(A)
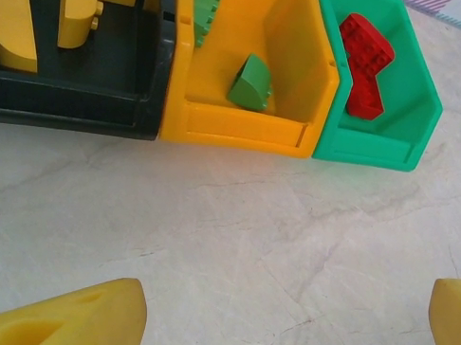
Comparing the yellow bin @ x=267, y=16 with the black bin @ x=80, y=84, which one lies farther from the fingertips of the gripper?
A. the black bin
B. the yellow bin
B
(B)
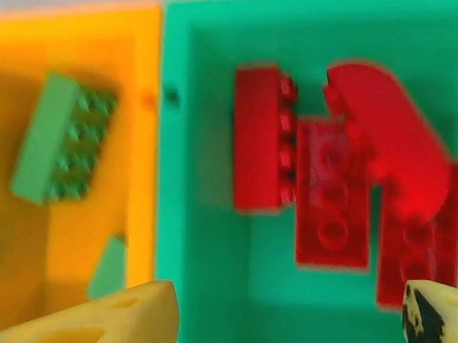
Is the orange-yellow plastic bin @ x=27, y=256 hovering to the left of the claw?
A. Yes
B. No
A
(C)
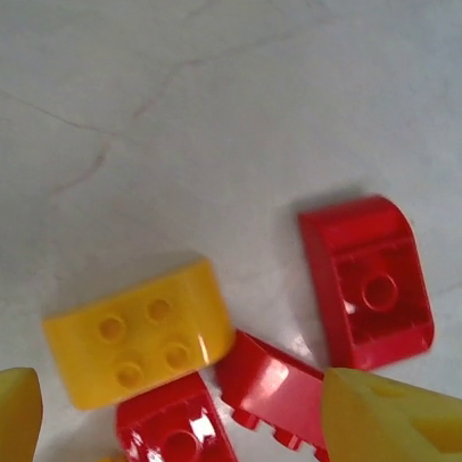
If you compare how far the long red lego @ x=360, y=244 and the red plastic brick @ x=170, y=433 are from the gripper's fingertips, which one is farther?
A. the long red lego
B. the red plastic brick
A
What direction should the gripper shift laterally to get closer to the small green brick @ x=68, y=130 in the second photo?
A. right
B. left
B
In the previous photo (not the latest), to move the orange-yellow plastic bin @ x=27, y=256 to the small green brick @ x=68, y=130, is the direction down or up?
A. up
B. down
A
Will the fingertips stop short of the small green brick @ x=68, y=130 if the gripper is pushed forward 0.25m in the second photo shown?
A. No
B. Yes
A
